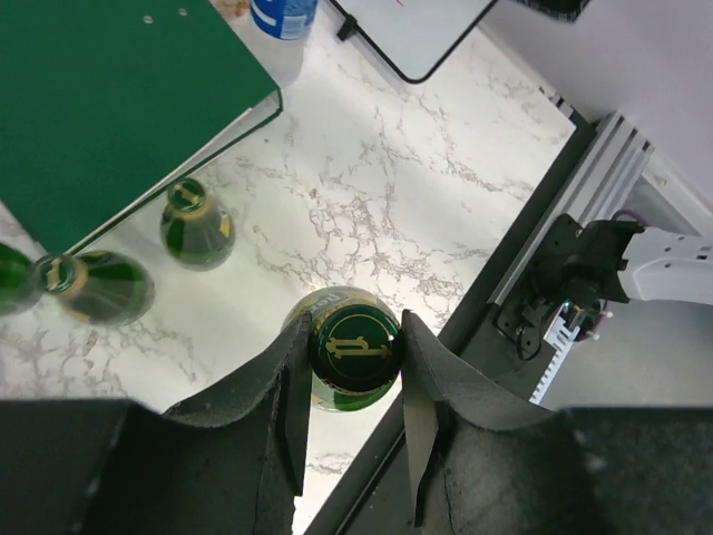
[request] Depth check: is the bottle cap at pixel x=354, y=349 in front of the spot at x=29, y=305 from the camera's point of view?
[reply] yes
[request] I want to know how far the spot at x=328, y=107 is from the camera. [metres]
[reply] 0.540 metres
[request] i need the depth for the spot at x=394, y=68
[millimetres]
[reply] 546 millimetres
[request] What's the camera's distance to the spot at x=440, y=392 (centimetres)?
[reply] 8.1 centimetres
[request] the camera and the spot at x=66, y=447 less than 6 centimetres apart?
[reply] yes
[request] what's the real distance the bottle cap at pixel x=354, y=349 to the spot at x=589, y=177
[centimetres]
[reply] 64.0 centimetres
